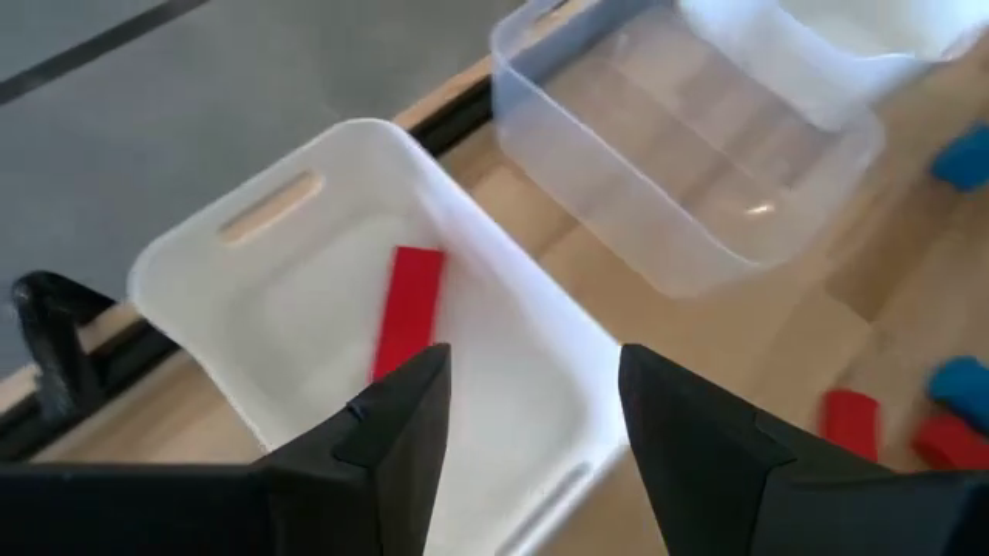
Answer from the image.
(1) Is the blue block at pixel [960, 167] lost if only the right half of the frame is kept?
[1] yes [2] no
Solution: 2
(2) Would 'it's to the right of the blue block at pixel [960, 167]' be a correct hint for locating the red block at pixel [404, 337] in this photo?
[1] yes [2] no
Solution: 2
